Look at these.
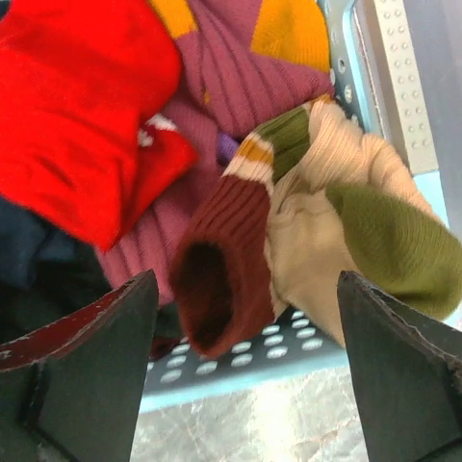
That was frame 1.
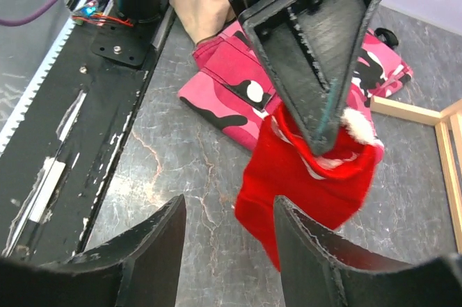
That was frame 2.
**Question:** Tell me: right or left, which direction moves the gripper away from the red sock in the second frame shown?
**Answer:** left

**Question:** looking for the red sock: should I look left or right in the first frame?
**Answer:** left

